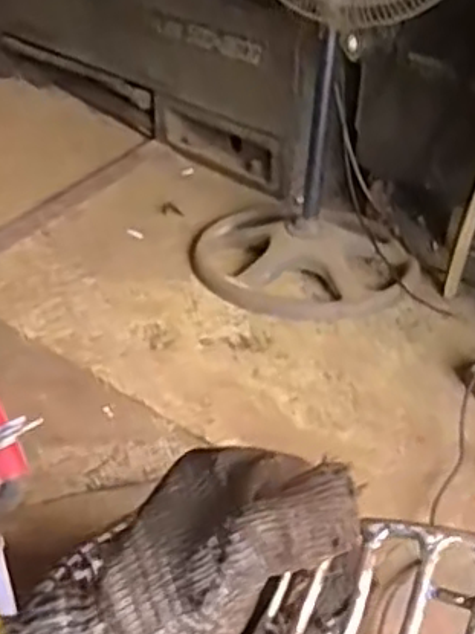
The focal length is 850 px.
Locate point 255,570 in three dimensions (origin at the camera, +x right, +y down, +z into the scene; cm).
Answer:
(0.6, 8.9, 29.1)

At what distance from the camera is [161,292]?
66.51 inches

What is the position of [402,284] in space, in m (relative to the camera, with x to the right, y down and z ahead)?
(0.326, -0.061, 1.688)

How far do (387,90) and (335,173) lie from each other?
24.6 cm

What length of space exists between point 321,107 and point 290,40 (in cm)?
33.5

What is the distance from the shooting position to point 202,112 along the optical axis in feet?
7.008

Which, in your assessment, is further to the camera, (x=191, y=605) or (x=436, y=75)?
(x=436, y=75)

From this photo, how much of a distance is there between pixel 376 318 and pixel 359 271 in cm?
15.5

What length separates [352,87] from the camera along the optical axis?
1.782m

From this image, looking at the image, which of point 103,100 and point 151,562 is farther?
point 103,100

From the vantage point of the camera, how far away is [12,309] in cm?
160.8

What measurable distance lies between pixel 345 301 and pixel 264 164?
0.526 m

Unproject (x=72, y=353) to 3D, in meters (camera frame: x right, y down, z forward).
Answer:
(-0.289, 0.067, 1.500)

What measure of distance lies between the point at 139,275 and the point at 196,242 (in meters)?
0.183

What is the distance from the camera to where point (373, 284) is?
1.746 metres

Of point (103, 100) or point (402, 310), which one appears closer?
point (402, 310)

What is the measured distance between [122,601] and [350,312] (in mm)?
1372

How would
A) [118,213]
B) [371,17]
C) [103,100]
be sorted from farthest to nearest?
1. [103,100]
2. [118,213]
3. [371,17]

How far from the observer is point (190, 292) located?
1.687 metres

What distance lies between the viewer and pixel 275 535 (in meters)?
0.285

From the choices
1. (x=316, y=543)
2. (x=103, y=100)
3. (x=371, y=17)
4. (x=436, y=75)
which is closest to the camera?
(x=316, y=543)

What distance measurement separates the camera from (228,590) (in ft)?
0.964

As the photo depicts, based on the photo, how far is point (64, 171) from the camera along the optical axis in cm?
202.1
